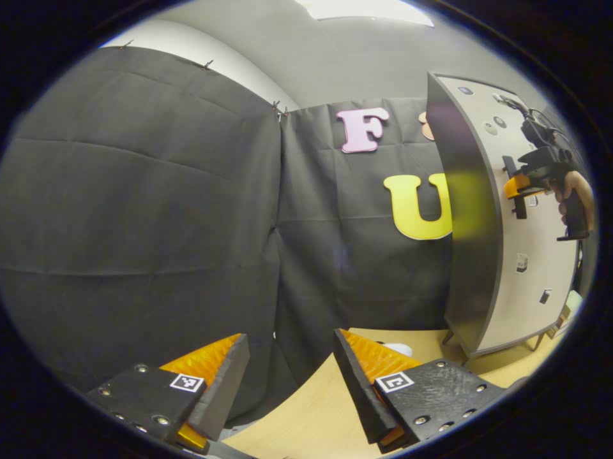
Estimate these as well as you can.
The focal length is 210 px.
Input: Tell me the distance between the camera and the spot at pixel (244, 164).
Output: 84.9 centimetres
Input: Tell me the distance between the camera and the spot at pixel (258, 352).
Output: 75.0 centimetres
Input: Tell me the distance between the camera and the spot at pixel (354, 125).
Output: 97.8 centimetres
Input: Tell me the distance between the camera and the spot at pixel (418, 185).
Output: 81.4 centimetres
